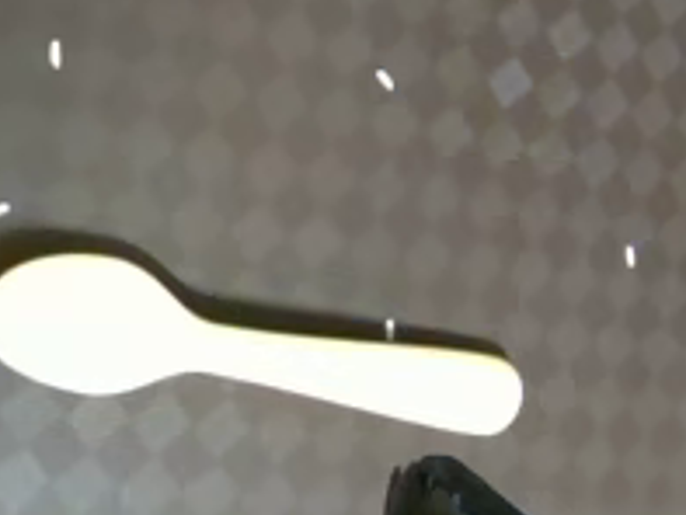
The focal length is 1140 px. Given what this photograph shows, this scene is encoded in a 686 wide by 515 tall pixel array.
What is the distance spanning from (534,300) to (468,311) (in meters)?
0.02

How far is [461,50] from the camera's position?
33.0 cm

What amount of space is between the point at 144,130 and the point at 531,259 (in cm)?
12.6

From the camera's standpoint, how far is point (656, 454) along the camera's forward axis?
1.254 ft

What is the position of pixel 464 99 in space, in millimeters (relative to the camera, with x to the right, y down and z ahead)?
(34, -46, 332)

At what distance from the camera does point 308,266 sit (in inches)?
12.40

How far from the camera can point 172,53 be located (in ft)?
0.94

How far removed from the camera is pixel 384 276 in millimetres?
327

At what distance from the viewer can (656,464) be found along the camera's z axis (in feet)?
1.25

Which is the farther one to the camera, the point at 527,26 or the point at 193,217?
the point at 527,26

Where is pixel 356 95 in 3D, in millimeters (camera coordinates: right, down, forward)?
(3, -45, 315)

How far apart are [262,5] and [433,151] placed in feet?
0.22

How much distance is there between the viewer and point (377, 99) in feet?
1.04

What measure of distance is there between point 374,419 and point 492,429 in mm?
36

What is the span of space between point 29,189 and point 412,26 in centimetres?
11.8

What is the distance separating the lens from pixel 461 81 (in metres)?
0.33

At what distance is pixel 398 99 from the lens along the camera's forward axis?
32.2 centimetres

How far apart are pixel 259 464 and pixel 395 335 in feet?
0.17

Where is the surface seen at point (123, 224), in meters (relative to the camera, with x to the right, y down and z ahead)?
(-0.056, -0.008, 0.288)
